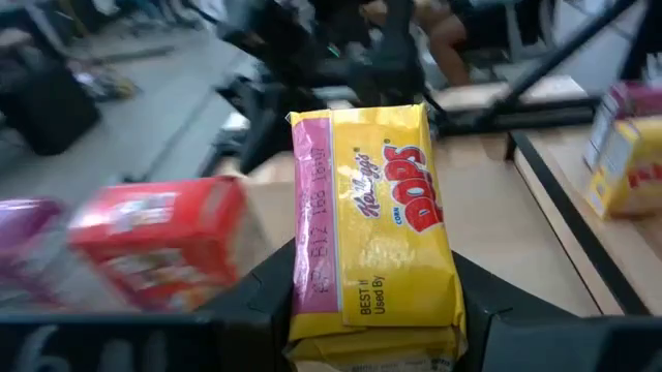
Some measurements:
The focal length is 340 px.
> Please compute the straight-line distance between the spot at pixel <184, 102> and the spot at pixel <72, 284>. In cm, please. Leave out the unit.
327.8
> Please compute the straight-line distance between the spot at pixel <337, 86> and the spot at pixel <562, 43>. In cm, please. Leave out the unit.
44.3
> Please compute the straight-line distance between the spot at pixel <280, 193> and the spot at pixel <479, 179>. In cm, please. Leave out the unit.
19.1
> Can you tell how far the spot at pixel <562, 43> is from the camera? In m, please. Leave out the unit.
0.501
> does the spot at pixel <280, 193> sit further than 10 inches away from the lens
yep
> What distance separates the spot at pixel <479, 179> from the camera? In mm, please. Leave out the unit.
309
